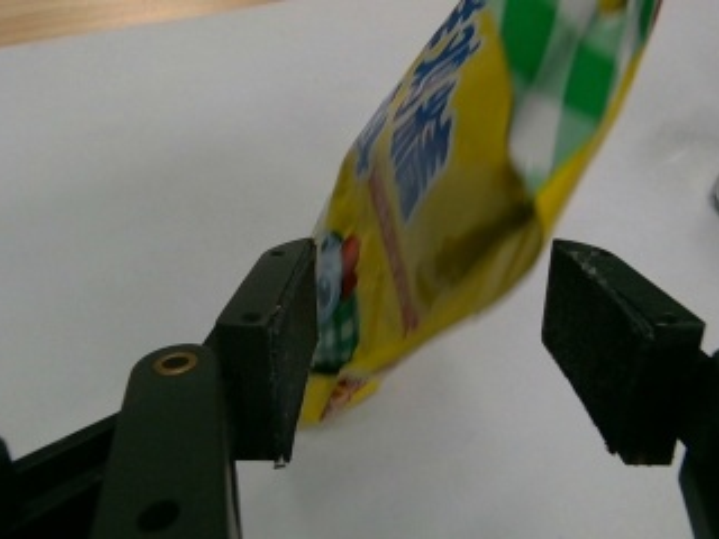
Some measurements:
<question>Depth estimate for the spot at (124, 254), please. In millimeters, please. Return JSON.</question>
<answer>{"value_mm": 219}</answer>
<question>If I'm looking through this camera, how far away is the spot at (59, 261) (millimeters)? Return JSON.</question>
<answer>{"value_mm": 212}</answer>
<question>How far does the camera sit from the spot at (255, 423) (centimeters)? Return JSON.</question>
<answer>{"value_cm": 7.8}</answer>
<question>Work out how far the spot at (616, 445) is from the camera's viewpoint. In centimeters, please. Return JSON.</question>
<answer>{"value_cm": 7.8}</answer>
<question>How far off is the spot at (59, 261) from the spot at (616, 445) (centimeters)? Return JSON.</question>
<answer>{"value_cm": 21.8}</answer>
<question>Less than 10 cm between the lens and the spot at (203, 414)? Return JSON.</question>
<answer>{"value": true}</answer>
